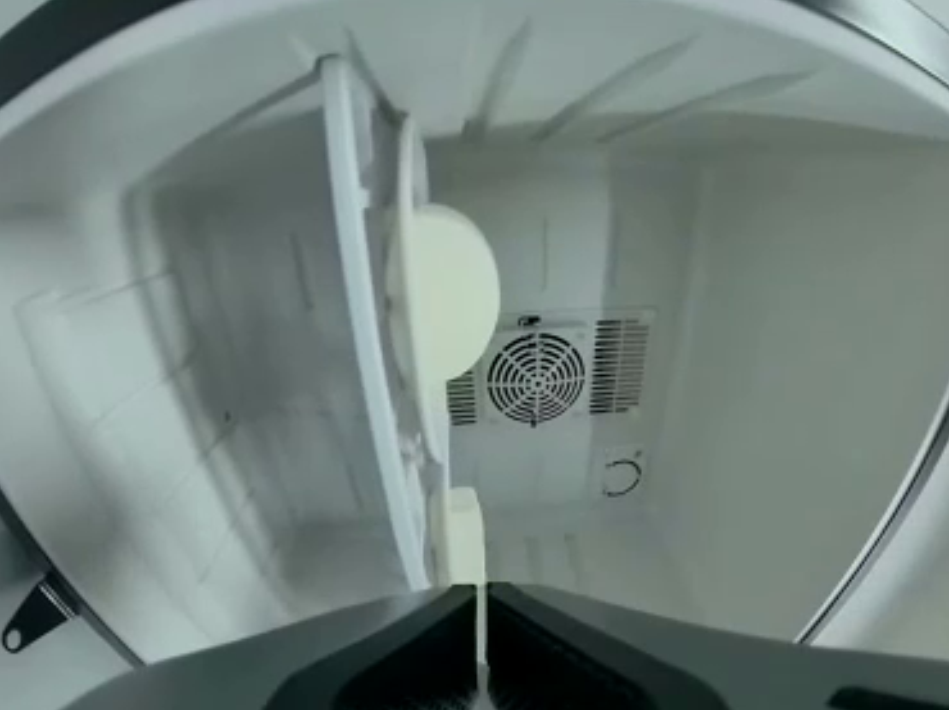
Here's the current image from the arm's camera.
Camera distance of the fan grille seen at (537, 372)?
30.6 cm
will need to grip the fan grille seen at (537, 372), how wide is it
8.0 cm
